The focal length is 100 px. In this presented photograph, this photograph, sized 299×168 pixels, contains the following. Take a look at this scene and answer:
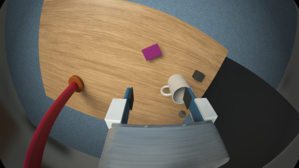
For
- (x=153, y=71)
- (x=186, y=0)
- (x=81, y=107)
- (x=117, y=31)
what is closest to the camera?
(x=117, y=31)

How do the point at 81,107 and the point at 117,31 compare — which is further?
the point at 81,107

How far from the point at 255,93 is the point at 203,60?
17.18 inches

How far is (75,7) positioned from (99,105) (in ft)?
1.577

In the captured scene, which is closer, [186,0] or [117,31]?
[117,31]

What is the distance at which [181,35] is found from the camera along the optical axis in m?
0.340

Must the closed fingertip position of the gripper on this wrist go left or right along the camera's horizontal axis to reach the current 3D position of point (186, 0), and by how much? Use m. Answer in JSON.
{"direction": "right", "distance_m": 0.421}

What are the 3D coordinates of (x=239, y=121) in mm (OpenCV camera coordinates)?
(568, 233, 448)

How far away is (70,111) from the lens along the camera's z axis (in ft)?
5.674

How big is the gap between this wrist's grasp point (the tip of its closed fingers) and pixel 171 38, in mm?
274

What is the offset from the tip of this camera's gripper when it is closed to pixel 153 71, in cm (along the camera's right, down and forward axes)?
(0.0, -6.5, 26.2)

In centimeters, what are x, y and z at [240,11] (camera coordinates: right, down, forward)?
(134.4, -107.4, 83.5)

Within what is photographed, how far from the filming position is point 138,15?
0.993 ft

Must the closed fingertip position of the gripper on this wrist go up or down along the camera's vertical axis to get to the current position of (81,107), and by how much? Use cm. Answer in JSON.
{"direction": "down", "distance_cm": 12.2}

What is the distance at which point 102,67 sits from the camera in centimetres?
39.5

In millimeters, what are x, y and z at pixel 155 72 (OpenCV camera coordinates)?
(25, -46, 415)

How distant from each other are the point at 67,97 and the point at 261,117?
94.9cm

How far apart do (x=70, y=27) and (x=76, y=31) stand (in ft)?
0.119

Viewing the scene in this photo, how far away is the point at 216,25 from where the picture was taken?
100.3cm

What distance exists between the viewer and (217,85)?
74.2 cm

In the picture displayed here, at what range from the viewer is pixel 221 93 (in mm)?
686

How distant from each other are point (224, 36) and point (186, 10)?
2.155ft

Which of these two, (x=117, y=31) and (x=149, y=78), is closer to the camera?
(x=117, y=31)

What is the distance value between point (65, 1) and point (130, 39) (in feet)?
1.169

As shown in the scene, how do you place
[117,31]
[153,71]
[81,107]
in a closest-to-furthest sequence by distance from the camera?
[117,31] → [153,71] → [81,107]

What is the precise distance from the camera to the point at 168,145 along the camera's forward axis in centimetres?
6.6

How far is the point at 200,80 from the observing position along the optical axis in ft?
1.315
